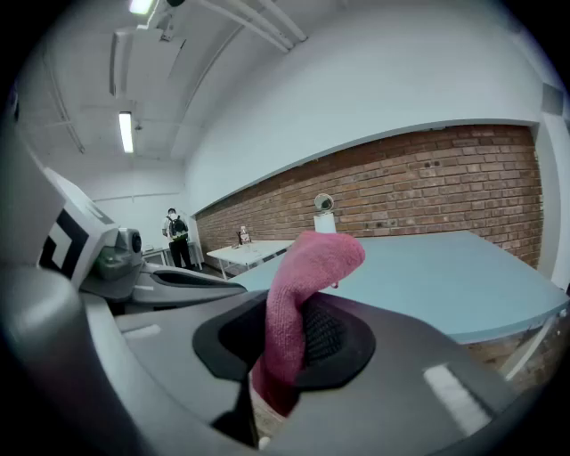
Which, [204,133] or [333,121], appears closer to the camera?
[333,121]

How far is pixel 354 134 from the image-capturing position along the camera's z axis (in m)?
0.71

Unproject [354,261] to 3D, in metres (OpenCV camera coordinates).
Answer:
(0.046, 0.026, 0.085)

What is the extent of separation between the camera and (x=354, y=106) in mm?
659

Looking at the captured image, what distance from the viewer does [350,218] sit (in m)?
0.95

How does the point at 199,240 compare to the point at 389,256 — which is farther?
the point at 199,240

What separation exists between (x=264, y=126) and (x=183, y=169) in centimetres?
338.9

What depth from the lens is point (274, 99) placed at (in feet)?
3.39

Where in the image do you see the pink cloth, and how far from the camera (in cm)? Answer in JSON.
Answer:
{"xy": [308, 267], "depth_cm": 8.3}

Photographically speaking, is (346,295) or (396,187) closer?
(346,295)

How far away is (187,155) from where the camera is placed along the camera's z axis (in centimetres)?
301.8

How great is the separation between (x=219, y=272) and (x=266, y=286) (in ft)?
8.83

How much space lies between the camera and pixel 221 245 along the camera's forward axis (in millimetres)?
2422

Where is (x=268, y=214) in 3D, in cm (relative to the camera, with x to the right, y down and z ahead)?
(-20.7, -10.8, 147.7)

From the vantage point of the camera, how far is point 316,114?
83.2 cm

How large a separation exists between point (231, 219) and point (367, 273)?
79.04 inches

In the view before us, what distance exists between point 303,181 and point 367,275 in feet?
3.09

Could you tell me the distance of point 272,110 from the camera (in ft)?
3.52
